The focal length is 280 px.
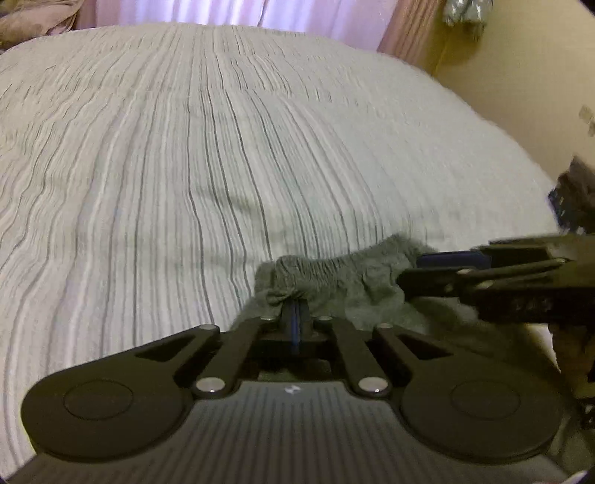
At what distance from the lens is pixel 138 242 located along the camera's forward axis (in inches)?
6.30

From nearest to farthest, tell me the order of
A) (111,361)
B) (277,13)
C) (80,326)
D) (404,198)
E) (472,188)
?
1. (111,361)
2. (80,326)
3. (404,198)
4. (472,188)
5. (277,13)

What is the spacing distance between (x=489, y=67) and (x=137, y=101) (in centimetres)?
213.1

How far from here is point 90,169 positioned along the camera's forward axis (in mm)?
188

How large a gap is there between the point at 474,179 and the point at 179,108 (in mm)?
457

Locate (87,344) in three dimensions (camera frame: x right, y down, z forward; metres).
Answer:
(-0.105, 0.051, 0.105)

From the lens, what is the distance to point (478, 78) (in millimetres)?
1395

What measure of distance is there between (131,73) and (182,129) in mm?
248

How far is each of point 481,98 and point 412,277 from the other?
2.048 metres

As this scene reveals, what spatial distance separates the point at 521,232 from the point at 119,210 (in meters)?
0.498

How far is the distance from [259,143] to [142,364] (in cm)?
25.2

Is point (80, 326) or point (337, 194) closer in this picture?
point (80, 326)

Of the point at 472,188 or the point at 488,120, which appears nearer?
the point at 472,188

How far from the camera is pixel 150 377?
0.058 m

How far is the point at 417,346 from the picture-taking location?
0.080m

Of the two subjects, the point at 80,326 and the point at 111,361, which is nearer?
the point at 111,361

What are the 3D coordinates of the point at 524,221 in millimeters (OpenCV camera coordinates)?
(394, -40, 355)

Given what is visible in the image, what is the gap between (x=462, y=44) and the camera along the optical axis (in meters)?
1.390

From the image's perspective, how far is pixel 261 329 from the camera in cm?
10.2

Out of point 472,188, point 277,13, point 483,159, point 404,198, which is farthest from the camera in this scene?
point 277,13

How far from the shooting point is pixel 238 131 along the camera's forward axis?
28.1 centimetres

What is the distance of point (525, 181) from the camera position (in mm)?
518

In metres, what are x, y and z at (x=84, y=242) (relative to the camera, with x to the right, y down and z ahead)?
(-0.139, -0.002, 0.145)
